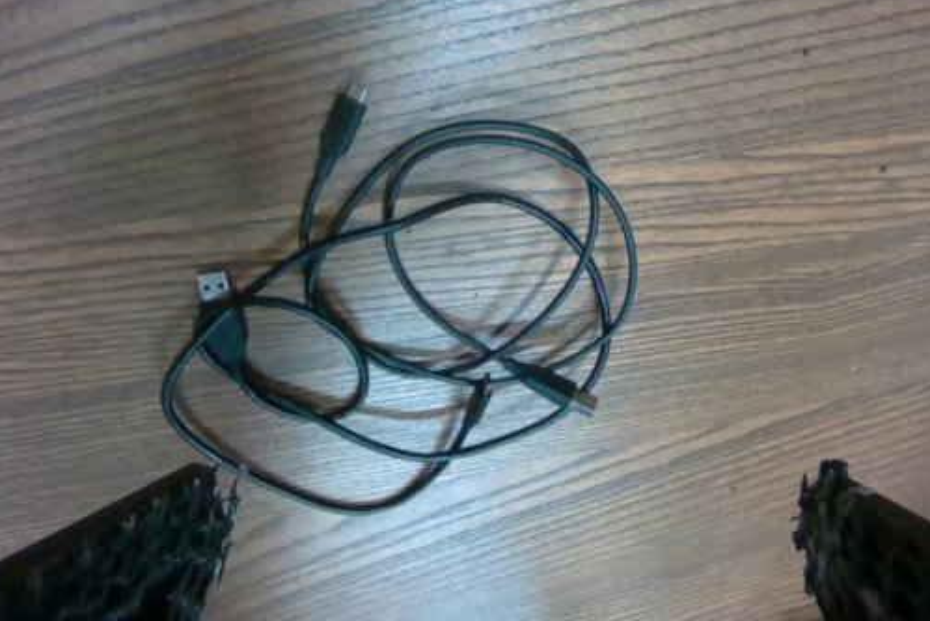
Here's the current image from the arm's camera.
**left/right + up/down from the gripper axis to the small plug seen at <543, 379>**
Right by 0.4 inches and down by 3.8 inches.

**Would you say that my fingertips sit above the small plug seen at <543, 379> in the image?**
No.

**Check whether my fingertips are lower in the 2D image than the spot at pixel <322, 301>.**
Yes.

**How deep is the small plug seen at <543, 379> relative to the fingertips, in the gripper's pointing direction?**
6.8 inches.

